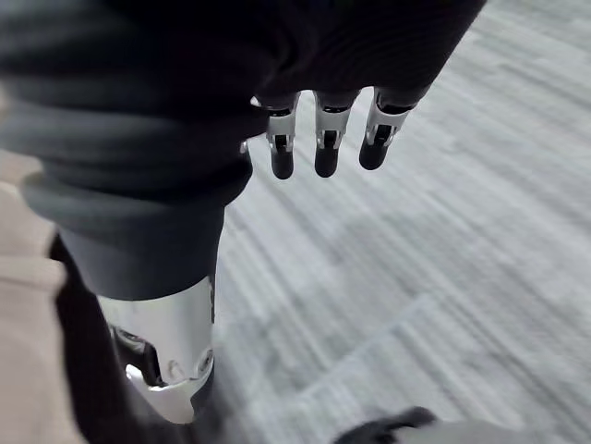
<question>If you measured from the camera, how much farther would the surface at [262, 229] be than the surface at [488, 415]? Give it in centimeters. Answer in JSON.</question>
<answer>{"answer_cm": 24.5}</answer>
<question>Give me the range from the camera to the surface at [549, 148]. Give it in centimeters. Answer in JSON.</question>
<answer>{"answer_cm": 60.2}</answer>
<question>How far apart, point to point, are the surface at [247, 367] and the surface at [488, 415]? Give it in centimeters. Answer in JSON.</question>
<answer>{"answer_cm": 40.8}</answer>
